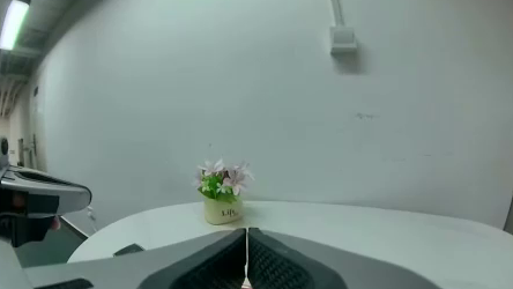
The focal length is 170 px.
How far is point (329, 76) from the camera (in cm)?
55.0
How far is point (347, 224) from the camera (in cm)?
43.5
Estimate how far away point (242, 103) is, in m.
0.65
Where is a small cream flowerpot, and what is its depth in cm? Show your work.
Location: (222, 213)
Edges: (202, 210), (243, 210)
Size in the image = 243 − 202 = 41 px
True size ≈ 12.0 cm
Depth = focal length × true size / size in the image = 170 × 12.0 / 41 = 49.8 cm
